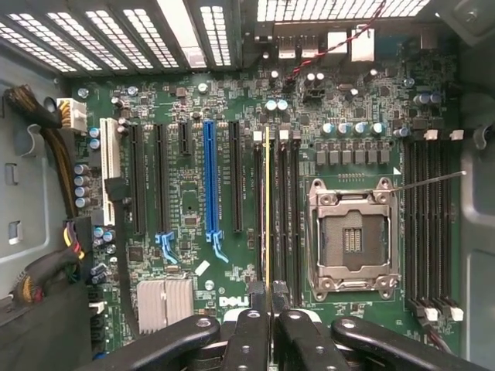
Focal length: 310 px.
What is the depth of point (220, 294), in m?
0.257
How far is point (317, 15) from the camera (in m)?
0.206
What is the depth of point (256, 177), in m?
0.251
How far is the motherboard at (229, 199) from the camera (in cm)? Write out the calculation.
Real span ≈ 31.4 cm
Edges: (78, 200), (457, 198)
Span in the image = sqrt((457 - 78)^2 + (200 - 198)^2) = 379 px
Depth = focal length * real span / span in the image = 310 * 31.4 / 379 = 25.7 cm
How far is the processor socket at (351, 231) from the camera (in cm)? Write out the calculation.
Real span ≈ 8.3 cm
Edges: (351, 190), (353, 291)
Span in the image = sqrt((353 - 351)^2 + (291 - 190)^2) = 101 px
Depth = focal length * real span / span in the image = 310 * 8.3 / 101 = 25.5 cm
